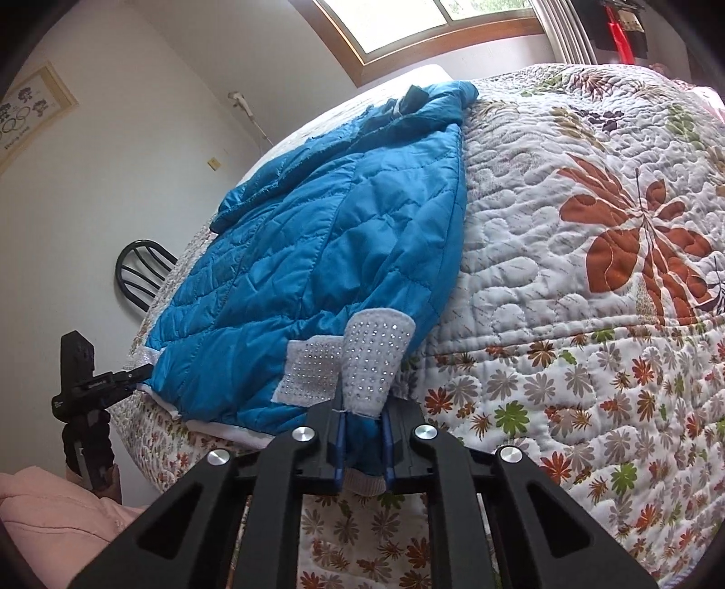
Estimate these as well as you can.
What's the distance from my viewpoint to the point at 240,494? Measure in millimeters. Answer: 59
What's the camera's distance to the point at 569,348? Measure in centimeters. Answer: 9.7
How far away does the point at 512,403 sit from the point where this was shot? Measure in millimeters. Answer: 98
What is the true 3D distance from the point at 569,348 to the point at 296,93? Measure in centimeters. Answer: 224.2
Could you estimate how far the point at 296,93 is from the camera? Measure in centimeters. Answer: 155.3
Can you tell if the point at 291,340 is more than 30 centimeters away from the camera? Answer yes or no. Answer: no
